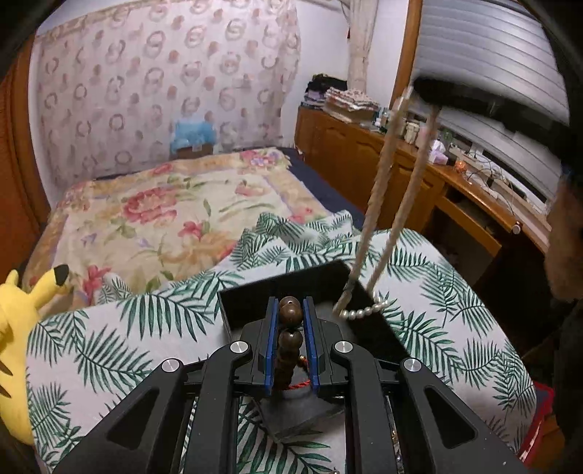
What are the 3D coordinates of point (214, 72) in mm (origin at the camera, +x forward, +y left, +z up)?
(1295, 611, 1394)

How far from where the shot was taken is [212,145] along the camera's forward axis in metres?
1.611

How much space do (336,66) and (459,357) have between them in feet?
7.652

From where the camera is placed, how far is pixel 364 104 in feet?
4.335

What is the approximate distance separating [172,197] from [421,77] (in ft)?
3.271

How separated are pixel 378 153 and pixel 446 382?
1387 mm

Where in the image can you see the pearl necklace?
[362,313]

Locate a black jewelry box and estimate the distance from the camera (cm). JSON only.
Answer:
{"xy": [292, 288], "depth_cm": 21.6}

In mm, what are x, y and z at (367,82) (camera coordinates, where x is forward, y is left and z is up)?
(1509, -677, 1467)

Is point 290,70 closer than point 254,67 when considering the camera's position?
No

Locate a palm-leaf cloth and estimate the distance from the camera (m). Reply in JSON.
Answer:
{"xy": [146, 328], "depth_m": 0.192}

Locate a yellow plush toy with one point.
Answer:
(22, 317)

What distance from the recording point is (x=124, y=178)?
3.029 feet

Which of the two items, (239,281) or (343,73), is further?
(343,73)

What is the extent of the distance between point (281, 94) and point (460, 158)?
153.1cm

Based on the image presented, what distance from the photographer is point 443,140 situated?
43.48 inches

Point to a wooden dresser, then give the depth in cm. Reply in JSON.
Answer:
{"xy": [400, 176], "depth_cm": 117.5}

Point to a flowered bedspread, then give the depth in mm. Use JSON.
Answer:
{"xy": [175, 204], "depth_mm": 828}

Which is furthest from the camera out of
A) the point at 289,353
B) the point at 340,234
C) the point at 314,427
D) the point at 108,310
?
the point at 340,234

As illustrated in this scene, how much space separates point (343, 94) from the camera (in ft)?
4.440

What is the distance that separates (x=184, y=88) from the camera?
1.276m

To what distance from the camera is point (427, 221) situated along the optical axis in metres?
1.106

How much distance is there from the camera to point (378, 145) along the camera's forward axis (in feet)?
4.136
